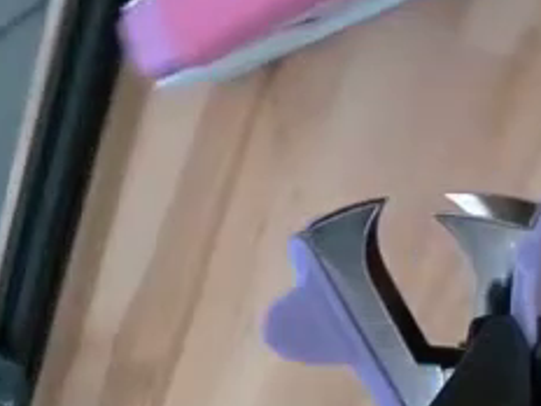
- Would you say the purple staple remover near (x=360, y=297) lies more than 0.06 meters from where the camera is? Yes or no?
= Yes.
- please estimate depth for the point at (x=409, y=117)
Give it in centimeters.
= 29.1
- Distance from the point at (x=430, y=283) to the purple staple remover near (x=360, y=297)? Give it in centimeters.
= 17.8
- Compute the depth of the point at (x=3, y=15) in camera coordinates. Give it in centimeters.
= 148.7
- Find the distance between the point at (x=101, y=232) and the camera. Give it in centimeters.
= 37.0
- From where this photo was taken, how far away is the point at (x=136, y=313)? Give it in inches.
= 14.6
